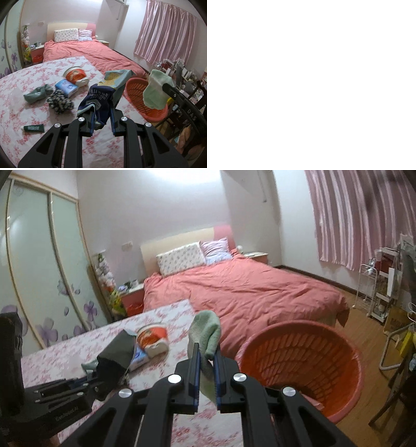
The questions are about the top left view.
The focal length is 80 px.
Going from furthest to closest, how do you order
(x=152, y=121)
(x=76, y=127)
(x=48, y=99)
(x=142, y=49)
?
(x=142, y=49) > (x=152, y=121) > (x=48, y=99) > (x=76, y=127)

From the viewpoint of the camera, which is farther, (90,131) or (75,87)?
(75,87)

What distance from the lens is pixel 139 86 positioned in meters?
0.461

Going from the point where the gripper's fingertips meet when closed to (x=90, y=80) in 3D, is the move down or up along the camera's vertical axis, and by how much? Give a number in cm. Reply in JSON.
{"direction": "up", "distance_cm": 5.1}

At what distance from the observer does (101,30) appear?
90.13 inches

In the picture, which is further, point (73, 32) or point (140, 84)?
point (73, 32)

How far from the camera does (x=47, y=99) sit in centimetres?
16.8

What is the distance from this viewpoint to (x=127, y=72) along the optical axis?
0.113 meters

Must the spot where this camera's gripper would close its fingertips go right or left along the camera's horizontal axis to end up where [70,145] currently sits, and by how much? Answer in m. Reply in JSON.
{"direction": "left", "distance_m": 0.024}

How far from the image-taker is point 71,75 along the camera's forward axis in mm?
267

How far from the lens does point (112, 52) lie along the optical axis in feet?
4.949

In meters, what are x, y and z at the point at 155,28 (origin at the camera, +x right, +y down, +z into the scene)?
(1.545, -1.646, 1.539)

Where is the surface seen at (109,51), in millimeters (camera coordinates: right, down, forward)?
(135, -698, 1577)

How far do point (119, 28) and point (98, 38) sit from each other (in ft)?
3.548

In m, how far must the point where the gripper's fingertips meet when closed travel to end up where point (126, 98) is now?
0.193

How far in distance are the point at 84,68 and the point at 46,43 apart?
1844mm

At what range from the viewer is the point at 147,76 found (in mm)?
2087

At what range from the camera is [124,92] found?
0.327 m

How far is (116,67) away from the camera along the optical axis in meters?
1.008

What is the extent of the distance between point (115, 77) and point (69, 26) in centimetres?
234.4

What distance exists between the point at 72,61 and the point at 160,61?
6.768ft

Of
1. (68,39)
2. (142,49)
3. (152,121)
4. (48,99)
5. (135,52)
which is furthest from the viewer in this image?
(135,52)

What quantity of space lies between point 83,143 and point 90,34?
251.8 cm

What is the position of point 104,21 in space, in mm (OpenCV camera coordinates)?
(55, -2140, 2121)

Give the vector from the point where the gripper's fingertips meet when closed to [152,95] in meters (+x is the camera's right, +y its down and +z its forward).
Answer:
(0.116, -0.009, 0.029)

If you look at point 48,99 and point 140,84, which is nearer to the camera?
point 48,99

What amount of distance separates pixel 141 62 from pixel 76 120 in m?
2.778
